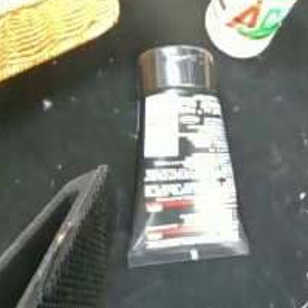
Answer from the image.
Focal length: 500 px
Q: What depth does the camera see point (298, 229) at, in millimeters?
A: It's roughly 326 mm from the lens.
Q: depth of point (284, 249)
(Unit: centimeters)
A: Its depth is about 31.8 cm.
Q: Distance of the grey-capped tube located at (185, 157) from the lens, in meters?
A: Around 0.300 m.
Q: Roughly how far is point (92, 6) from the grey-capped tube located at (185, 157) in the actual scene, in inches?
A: It's about 4.3 in.
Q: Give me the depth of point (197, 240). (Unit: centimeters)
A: Roughly 30.3 cm.
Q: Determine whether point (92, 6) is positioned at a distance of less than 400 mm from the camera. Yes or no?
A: Yes.
